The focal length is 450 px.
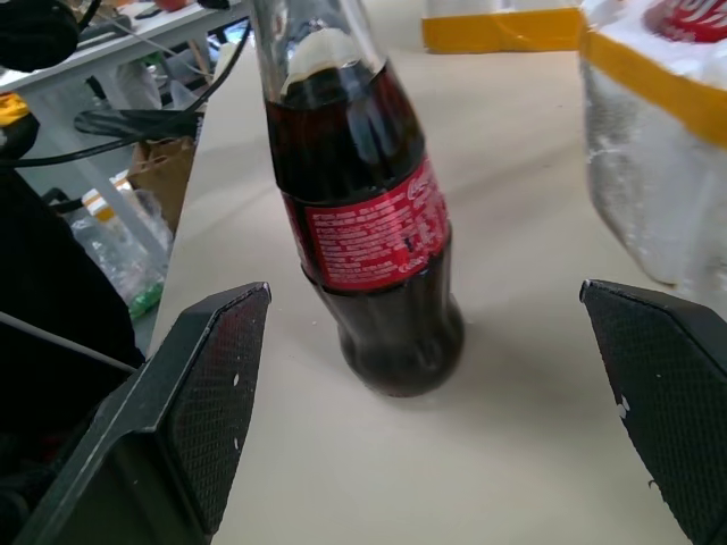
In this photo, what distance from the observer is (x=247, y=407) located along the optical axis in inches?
3.42

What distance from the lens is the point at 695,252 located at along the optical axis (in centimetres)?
16.7

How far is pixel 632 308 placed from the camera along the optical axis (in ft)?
0.272

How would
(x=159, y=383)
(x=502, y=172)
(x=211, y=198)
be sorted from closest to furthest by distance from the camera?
1. (x=159, y=383)
2. (x=502, y=172)
3. (x=211, y=198)

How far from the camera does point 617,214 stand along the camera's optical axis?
21.6 centimetres

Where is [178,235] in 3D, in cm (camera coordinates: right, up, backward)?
(-13.7, 2.7, -34.0)

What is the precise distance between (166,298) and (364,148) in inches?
8.35

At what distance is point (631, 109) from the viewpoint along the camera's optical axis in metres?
0.178

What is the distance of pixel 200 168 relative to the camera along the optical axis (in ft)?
1.348

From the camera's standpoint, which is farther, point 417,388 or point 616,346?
point 417,388

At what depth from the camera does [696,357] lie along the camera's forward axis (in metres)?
0.066

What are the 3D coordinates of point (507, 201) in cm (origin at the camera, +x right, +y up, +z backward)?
(8.5, 4.0, -25.8)

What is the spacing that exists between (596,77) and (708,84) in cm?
6.4

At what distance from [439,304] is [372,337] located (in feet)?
0.094

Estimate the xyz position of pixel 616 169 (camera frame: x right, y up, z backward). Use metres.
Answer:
(0.117, 0.046, -0.204)

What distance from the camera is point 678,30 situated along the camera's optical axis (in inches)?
6.52

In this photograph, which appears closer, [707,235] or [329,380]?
[707,235]

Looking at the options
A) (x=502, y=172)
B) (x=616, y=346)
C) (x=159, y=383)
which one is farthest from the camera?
(x=502, y=172)

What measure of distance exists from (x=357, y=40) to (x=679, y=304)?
99 millimetres

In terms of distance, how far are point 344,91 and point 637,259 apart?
0.541 feet

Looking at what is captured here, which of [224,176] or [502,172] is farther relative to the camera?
[224,176]

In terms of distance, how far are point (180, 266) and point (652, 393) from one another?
292 millimetres

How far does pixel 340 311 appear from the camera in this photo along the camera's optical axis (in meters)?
0.167
